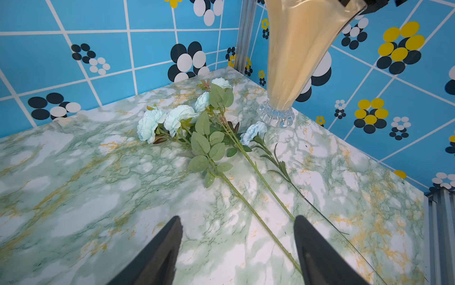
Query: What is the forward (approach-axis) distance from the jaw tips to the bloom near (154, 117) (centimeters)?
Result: Along where the gripper points, the separation between its tips and the bloom near (154, 117) is 25.9 centimeters.
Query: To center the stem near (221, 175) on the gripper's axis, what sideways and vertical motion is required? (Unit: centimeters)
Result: The sideways and vertical offset from the gripper's axis to the stem near (221, 175) is 2.6 centimeters left and 12.5 centimeters down.
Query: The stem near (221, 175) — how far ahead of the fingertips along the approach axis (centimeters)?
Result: The remaining forward travel before the fingers are even with the stem near (221, 175) is 18.7 centimeters.
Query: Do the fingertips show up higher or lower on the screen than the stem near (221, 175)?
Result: The fingertips are lower in the picture.
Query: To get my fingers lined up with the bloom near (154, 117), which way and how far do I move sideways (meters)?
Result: The off-center distance of the bloom near (154, 117) from the gripper centerline is 0.175 meters left.
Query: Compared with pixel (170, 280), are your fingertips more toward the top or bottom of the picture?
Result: The fingertips are nearer the top of the picture than pixel (170, 280).
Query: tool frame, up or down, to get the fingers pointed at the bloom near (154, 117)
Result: To aim directly at the bloom near (154, 117), the end effector must shift, in its own frame, down.
